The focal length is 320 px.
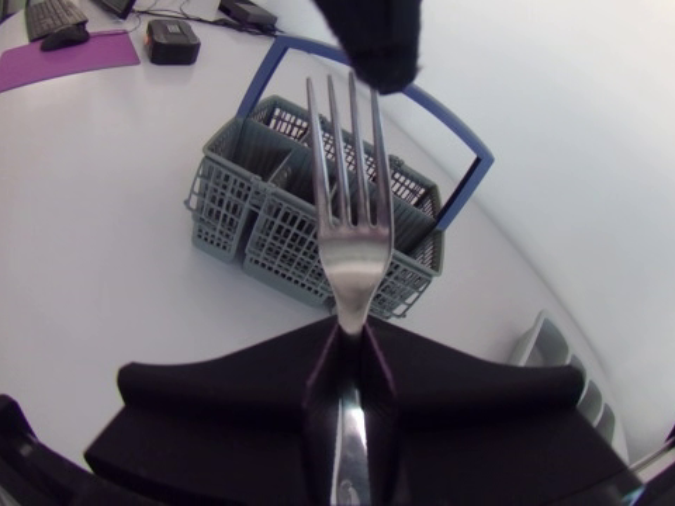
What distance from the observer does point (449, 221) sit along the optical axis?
11.51 inches

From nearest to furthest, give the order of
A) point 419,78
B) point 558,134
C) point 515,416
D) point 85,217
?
1. point 515,416
2. point 85,217
3. point 558,134
4. point 419,78

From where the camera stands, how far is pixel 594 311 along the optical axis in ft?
1.805

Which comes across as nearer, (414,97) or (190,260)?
(414,97)

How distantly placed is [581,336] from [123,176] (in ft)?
2.934

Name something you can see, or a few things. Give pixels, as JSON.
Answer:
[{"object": "fork", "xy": [346, 211]}]

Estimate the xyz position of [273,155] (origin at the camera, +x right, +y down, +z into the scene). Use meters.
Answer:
(-0.062, -0.093, 0.292)

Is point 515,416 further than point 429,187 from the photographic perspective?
No

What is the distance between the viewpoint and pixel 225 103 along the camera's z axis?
0.487 metres

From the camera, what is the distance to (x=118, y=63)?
1.394ft

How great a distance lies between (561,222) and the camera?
56.1 cm

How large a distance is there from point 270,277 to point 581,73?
26.63 inches

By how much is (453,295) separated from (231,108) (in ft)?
1.529

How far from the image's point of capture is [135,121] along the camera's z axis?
366 millimetres

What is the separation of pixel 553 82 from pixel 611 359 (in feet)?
2.167

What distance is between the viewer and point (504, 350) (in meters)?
0.413

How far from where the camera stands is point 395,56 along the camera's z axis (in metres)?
0.089

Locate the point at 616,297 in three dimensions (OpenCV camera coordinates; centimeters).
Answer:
(61.5, 11.0, 50.4)
